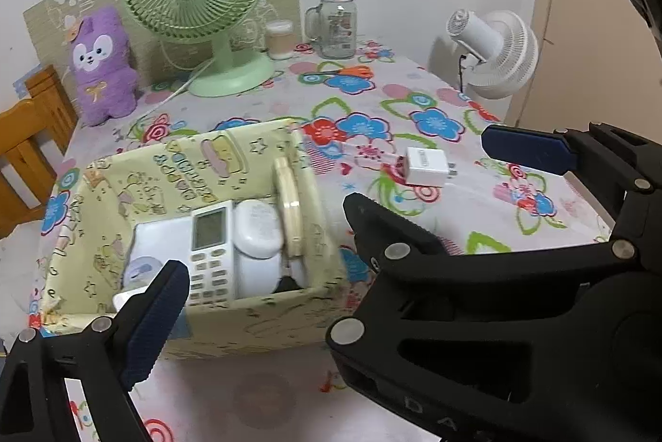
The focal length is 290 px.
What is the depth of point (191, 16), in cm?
34.5
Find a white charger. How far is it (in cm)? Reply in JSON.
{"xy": [424, 165], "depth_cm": 29.1}
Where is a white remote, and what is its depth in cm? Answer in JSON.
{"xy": [209, 251], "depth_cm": 23.5}
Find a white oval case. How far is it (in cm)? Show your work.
Position in the image: (257, 232)
Edges: (258, 199), (258, 259)
Span in pixels = 259 - 199 = 60 px
True span ≈ 5.2 cm
Distance = focal length · true span / span in pixels = 290 · 5.2 / 60 = 25.1 cm
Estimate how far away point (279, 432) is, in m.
0.15
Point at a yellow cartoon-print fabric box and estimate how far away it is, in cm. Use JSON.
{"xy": [215, 323], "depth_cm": 13.1}
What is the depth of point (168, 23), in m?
0.35
